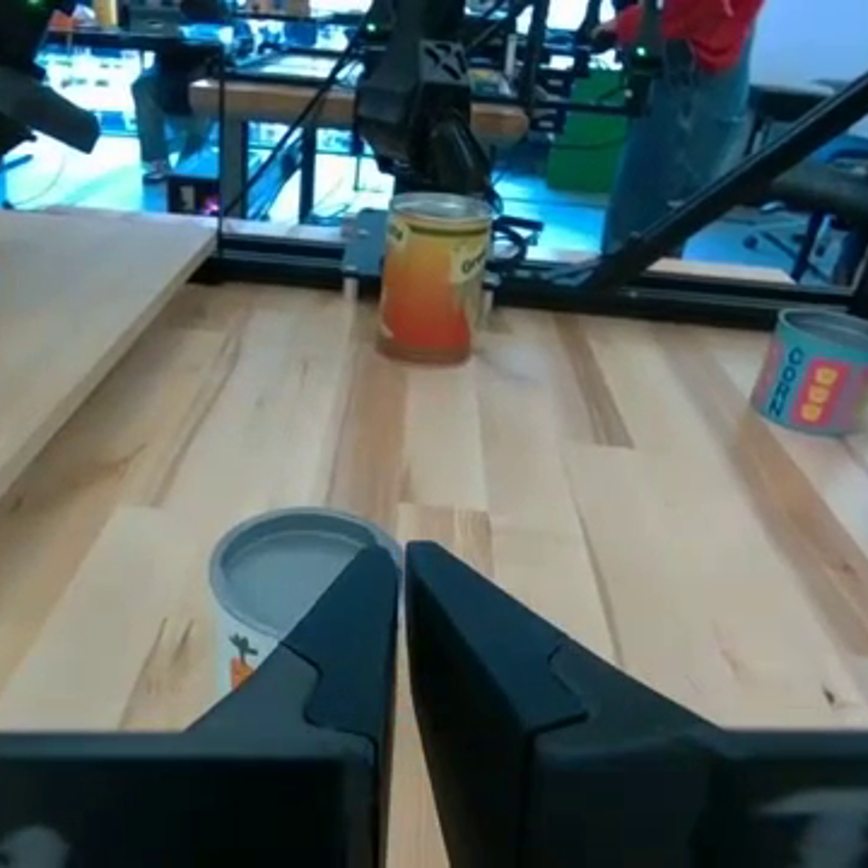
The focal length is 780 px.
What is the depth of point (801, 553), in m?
0.367
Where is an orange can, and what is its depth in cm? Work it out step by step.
Pixel: (442, 220)
Edge pixels: (424, 359), (443, 194)
Apparent size = √((443 - 424)² + (359 - 194)²) = 166 px
Actual size ≈ 10.6 cm
Depth = focal length × actual size / apparent size = 780 × 10.6 / 166 = 49.8 cm
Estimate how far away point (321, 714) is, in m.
0.061
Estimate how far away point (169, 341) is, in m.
0.533
